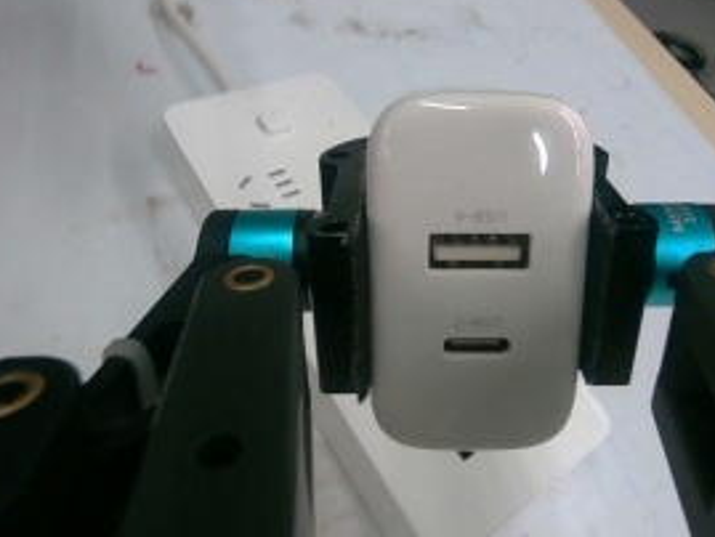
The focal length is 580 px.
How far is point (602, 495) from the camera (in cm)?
22.7
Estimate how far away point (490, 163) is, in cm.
8.0
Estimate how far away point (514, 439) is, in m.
0.089
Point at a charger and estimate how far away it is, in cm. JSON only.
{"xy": [479, 163], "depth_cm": 8.0}
